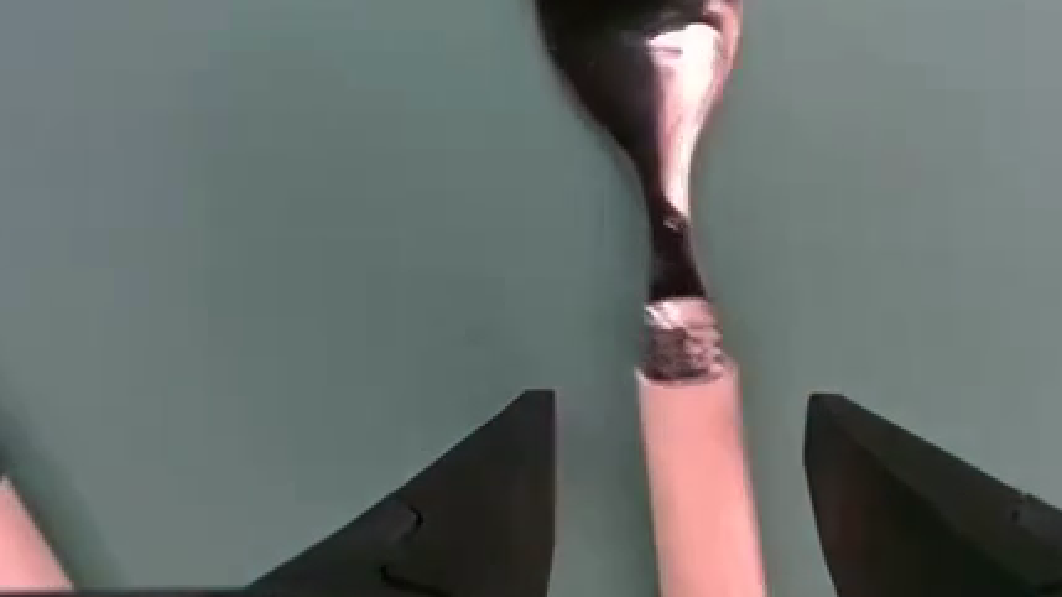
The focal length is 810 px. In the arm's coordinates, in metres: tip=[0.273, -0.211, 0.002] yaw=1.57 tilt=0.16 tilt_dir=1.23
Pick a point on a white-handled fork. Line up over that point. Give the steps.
White-handled fork: at (684, 330)
Going straight down, the gripper lands at: (685, 424)
Offset right in the picture ~ 0.000 m
Offset up in the picture ~ 0.013 m
Picture right, in the arm's axes = (cos(yaw), sin(yaw)) = (cos(1.57), sin(1.57)) = (0.001, 1.000)
Picture up, in the arm's axes = (-sin(yaw), cos(yaw)) = (-1.000, 0.001)
Move = offset right * picture right + offset up * picture up = 0.000 * (0.001, 1.000) + 0.013 * (-1.000, 0.001) = (-0.013, 0.000) m
New position = tip + move = (0.273, -0.211) + (-0.013, 0.000) = (0.260, -0.211) m
Length of the move = sqrt((-0.013)**2 + 0.000**2) = 0.013 m
Lined up before moving (within 0.02 m)? 0.013 < 0.02, so yes
